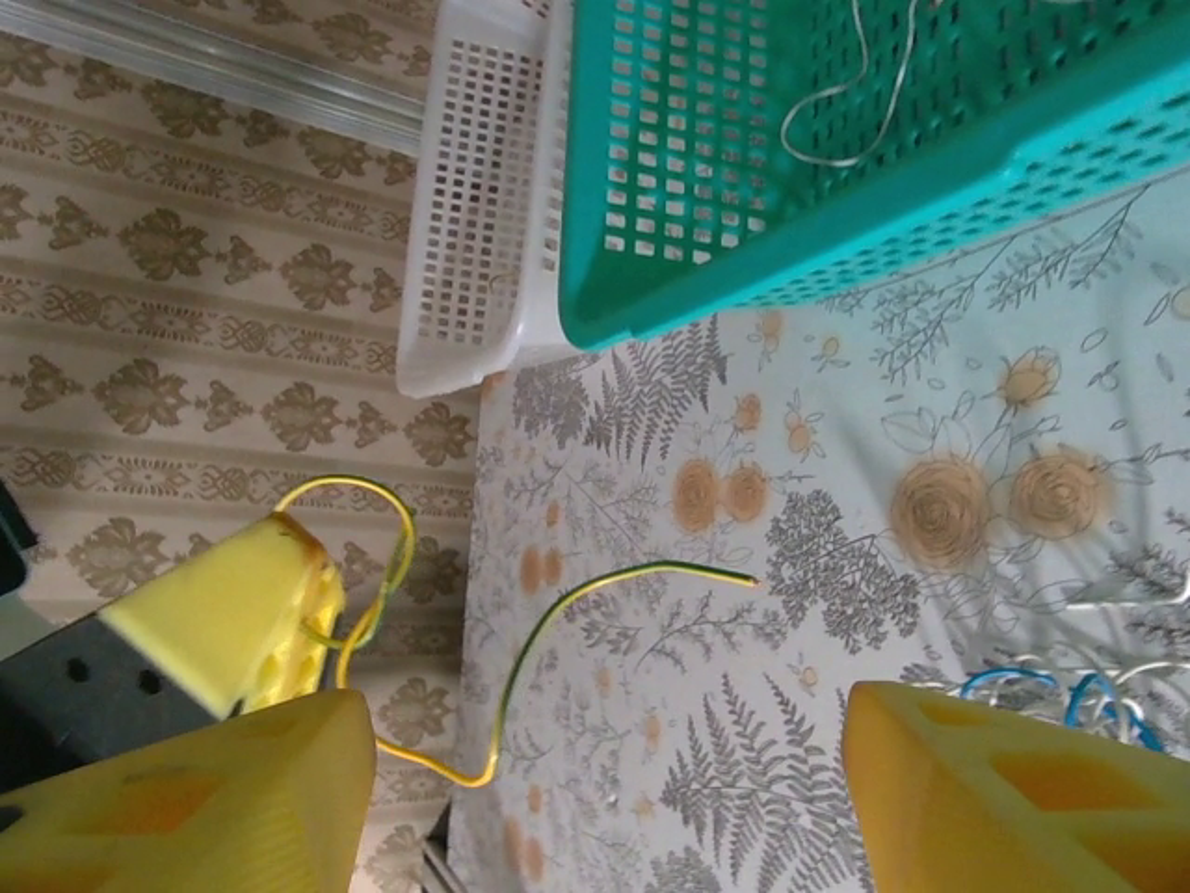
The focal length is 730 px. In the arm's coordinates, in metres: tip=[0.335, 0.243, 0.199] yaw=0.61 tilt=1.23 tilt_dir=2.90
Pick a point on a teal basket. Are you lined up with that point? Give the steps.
Teal basket: pixel (1038, 106)
Spot straight below the gripper: right of the picture
Gap right in the picture ≈ 0.035 m (measured in the arm's xy plane; from this camera angle, the point appears left of the landing spot)
Gap up in the picture ≈ 0.104 m
Picture right, in the arm's axes = (cos(yaw), sin(yaw)) = (cos(0.61), sin(0.61)) = (0.820, 0.573)
Picture up, in the arm's axes = (-sin(yaw), cos(yaw)) = (-0.573, 0.820)
Move = gap right × picture right + gap up × picture up = 0.035 × (0.820, 0.573) + 0.104 × (-0.573, 0.820) = (-0.031, 0.105) m
New position = tip + move = (0.335, 0.243) + (-0.031, 0.105) = (0.304, 0.348) m
Distance to move = √((-0.031)² + 0.105²) = 0.109 m
Lined up (within 0.02 m)? 0.109 ≥ 0.02, so no
